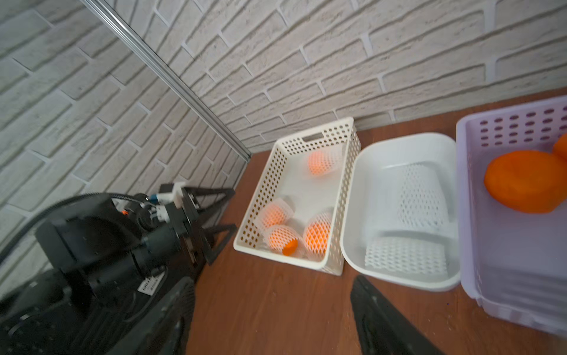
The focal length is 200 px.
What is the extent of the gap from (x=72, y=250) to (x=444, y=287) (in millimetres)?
428

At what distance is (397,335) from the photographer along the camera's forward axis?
0.06 meters

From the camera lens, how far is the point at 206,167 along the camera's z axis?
2.614ft

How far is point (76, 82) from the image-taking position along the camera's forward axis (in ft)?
1.78

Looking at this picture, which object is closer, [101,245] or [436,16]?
[101,245]

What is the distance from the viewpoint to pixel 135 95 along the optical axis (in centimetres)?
64.3

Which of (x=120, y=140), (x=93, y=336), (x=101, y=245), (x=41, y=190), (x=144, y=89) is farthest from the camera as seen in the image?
(x=144, y=89)

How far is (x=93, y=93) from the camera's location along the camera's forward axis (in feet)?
1.86

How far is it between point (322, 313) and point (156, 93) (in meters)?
0.77

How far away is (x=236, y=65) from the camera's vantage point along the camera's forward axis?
1.943 ft

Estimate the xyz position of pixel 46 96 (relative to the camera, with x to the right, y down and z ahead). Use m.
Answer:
(-0.574, -0.183, 0.502)

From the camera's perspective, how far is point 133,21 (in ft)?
2.00

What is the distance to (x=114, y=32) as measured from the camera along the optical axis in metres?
0.61

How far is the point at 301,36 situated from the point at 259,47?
0.389 ft

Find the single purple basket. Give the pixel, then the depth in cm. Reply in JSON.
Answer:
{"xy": [505, 122], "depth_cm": 29.1}

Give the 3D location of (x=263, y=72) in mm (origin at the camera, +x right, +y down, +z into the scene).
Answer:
(-30, -274, 573)

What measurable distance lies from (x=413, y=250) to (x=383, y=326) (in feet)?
0.93

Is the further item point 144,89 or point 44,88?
point 144,89
